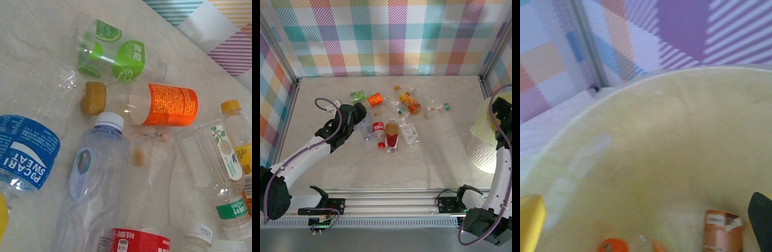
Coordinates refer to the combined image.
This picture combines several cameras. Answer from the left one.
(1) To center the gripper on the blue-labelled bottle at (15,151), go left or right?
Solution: Left.
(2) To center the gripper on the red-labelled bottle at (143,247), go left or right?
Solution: Right.
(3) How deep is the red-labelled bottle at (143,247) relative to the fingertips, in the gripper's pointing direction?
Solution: 8.1 centimeters.
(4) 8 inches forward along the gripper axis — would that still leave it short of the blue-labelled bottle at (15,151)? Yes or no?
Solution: No.
